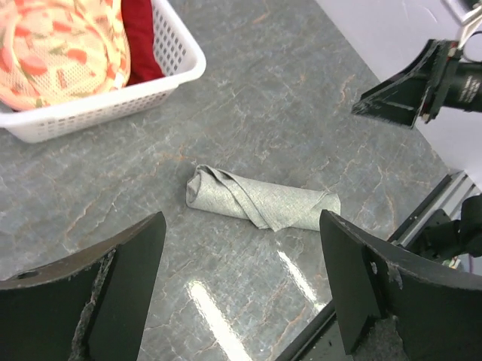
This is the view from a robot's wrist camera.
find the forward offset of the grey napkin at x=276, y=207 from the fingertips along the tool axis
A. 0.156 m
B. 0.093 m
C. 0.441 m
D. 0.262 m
A
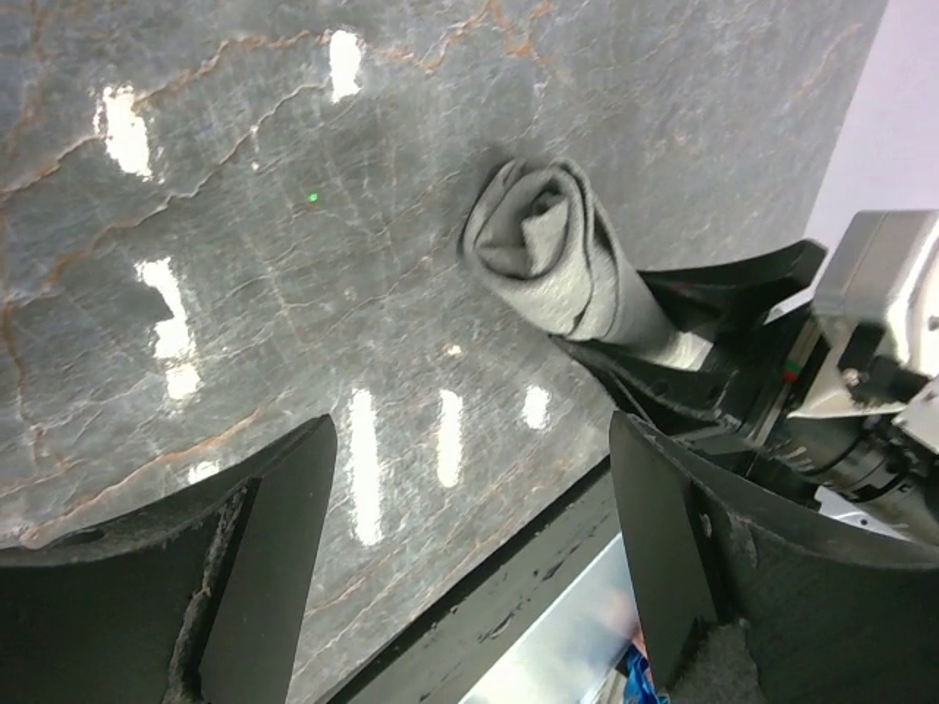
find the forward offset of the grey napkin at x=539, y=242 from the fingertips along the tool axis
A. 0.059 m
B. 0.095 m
B
